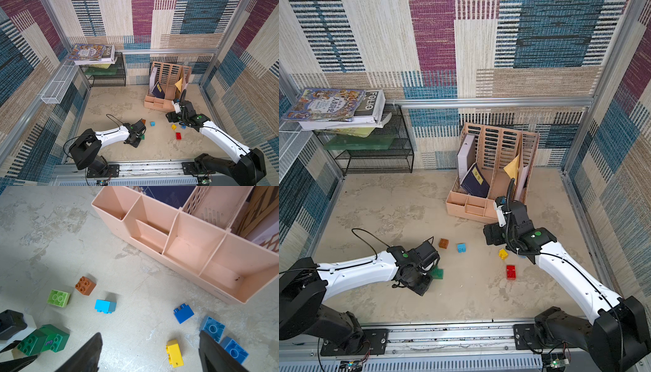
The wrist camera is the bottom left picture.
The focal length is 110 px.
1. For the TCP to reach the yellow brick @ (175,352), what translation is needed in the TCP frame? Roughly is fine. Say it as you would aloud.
Four centimetres to the right; eleven centimetres down; six centimetres forward
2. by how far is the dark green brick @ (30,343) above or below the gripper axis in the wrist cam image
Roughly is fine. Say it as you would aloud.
Eleven centimetres down
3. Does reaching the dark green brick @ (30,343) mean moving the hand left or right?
Left
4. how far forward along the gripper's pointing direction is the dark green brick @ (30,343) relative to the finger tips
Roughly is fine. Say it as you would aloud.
Seven centimetres
